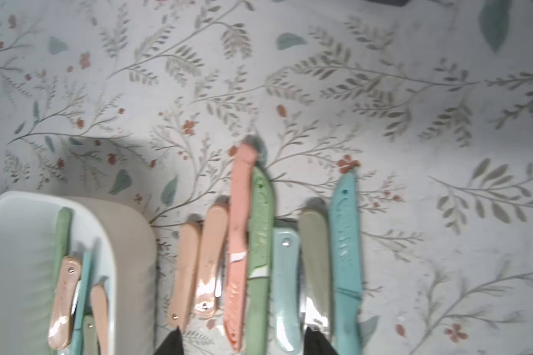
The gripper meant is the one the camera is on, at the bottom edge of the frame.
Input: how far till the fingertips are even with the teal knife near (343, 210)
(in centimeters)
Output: 11.1 cm
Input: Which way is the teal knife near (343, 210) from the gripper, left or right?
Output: Right
